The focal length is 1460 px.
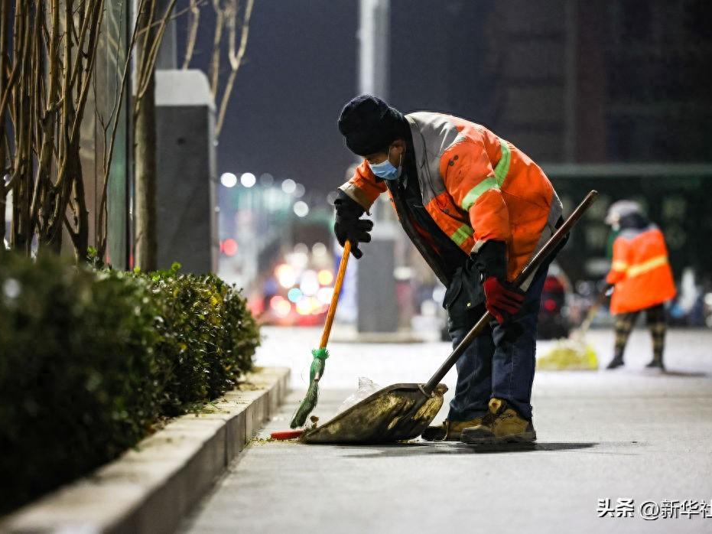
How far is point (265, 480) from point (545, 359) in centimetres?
896

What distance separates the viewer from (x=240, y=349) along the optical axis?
927 cm

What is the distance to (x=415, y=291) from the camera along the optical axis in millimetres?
34848

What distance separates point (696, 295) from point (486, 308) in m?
28.6

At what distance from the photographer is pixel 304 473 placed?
19.6ft

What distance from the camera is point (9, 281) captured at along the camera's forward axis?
3.74 meters

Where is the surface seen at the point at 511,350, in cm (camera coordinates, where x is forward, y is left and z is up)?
(702, -74, -40)

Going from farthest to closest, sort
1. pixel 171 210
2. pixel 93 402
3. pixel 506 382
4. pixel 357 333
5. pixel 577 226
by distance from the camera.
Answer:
pixel 577 226
pixel 357 333
pixel 171 210
pixel 506 382
pixel 93 402

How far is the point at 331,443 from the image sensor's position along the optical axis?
278 inches

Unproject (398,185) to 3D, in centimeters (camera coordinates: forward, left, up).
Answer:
(722, -21, 40)

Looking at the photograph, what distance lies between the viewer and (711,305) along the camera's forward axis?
31.9m

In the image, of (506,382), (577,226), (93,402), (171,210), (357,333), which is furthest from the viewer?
(577,226)

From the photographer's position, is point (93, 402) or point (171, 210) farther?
point (171, 210)

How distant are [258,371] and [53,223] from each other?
157 inches

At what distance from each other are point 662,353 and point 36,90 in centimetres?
890

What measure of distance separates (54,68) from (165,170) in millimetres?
5676

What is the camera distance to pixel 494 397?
698 centimetres

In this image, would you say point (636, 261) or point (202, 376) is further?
point (636, 261)

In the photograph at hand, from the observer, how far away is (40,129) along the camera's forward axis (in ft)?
23.3

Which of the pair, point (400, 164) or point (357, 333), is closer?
point (400, 164)

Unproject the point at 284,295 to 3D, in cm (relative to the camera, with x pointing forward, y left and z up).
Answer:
(3799, 185, -75)

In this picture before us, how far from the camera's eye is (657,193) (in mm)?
38242

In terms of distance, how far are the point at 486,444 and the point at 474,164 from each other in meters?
1.33
